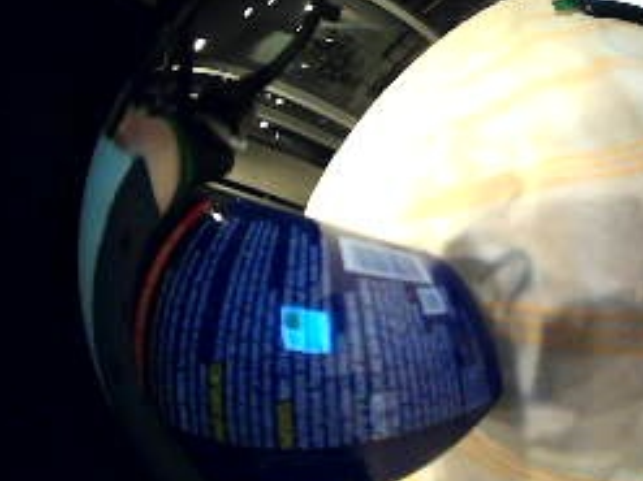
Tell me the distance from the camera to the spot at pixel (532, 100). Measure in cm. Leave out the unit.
5.9
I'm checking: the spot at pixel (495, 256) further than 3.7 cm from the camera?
yes
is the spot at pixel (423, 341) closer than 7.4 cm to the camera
yes
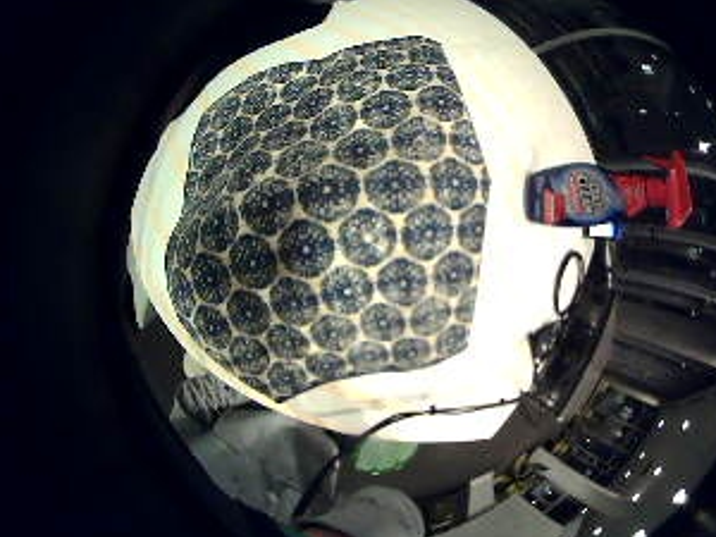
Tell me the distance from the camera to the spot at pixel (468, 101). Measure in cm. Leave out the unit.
14.7
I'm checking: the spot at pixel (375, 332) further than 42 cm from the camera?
no
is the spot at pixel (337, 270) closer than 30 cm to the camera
yes
